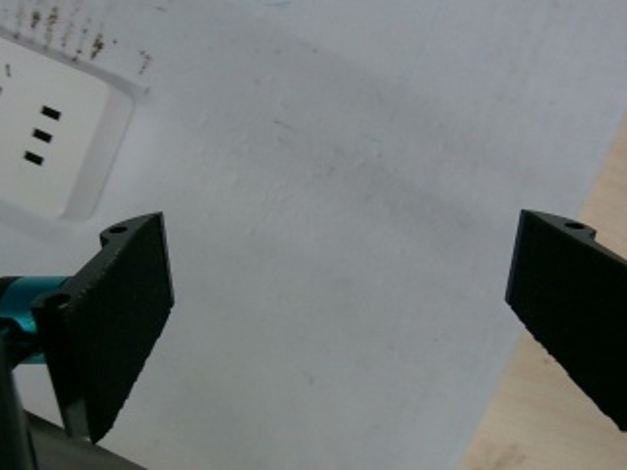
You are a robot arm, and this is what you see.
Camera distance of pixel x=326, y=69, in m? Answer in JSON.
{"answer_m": 0.258}
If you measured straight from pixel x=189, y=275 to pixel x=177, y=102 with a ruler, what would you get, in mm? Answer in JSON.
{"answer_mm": 109}
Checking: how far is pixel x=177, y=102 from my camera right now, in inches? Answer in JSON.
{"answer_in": 10.3}
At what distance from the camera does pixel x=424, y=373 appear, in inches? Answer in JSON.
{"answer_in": 10.2}
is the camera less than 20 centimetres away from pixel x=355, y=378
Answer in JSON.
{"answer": false}
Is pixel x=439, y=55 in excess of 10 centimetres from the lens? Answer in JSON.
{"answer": true}
